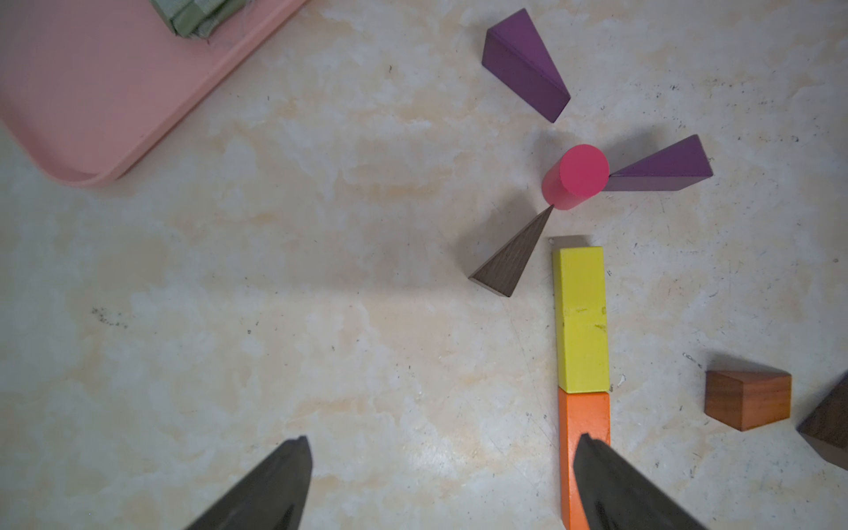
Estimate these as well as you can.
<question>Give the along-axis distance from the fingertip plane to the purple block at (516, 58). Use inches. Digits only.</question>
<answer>6.1</answer>
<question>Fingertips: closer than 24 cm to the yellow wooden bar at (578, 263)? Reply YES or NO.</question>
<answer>YES</answer>
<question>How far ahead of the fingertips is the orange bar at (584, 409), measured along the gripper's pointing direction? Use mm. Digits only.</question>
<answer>74</answer>
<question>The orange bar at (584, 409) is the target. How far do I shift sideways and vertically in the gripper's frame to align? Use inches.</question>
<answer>right by 3.8, then down by 2.7</answer>
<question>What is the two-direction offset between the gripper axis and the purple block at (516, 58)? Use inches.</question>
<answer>right by 2.0, then up by 4.7</answer>
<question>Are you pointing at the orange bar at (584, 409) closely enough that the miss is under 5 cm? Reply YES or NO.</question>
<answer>NO</answer>
